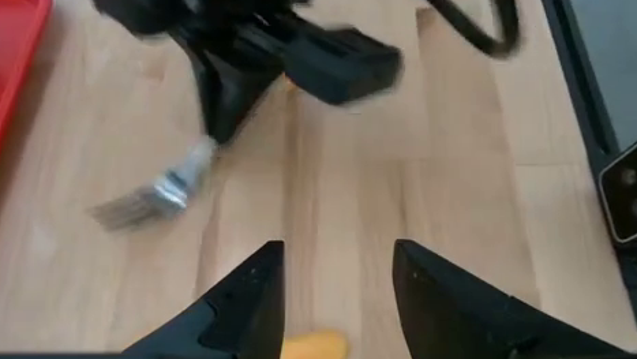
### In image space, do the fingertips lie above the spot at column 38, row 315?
Yes.

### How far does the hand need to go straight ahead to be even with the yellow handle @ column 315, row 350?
9.4 centimeters forward.

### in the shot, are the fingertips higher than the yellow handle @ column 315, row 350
Yes.

